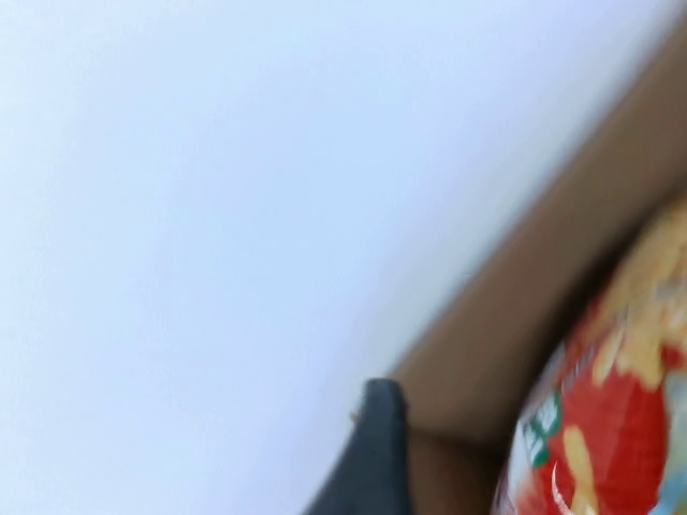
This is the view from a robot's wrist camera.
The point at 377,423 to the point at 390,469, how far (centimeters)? 1.3 cm
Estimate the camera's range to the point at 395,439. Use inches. 3.5 in
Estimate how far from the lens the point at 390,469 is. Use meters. 0.081 m
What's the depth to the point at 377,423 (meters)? 0.095 m
